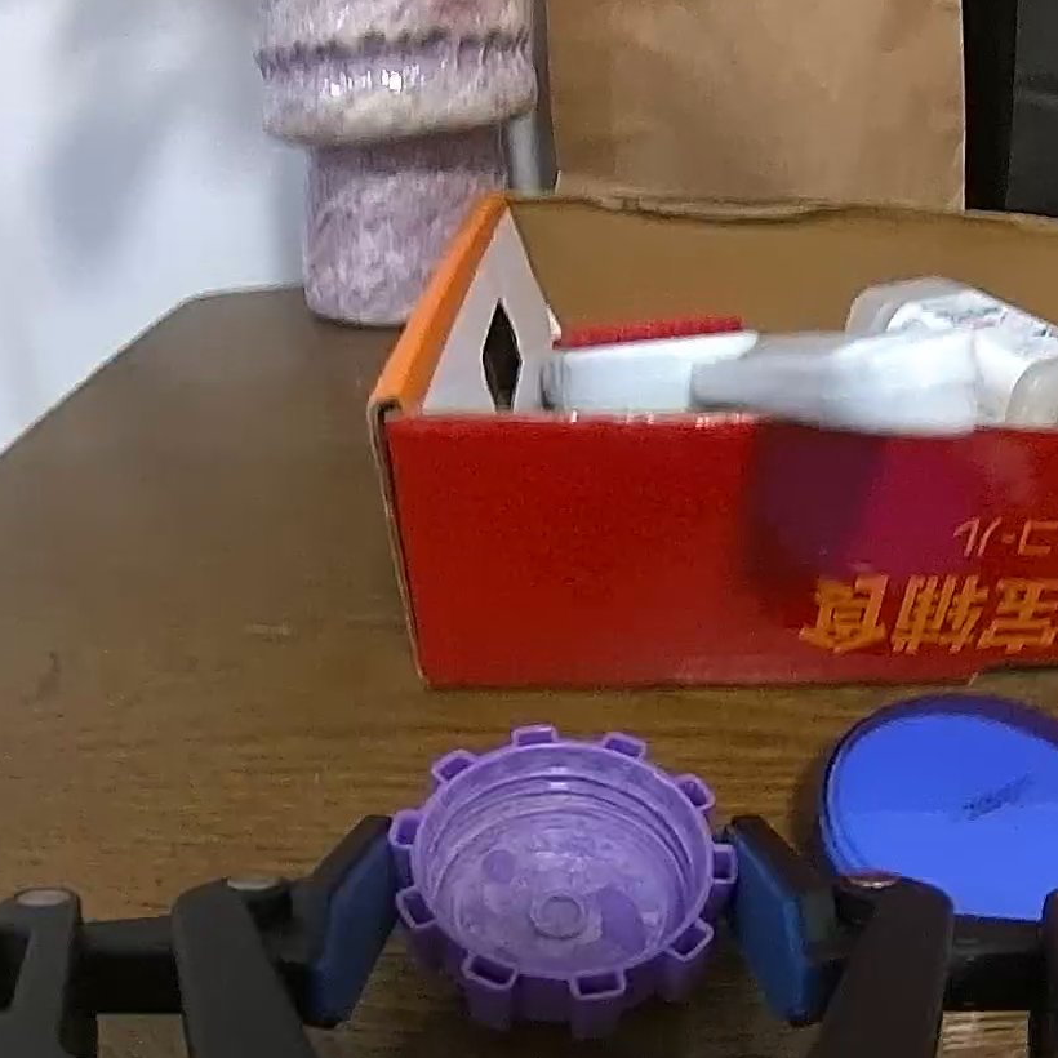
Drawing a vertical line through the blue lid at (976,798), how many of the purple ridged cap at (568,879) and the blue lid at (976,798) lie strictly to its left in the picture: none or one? one
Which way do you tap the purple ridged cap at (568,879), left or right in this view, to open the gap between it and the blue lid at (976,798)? left
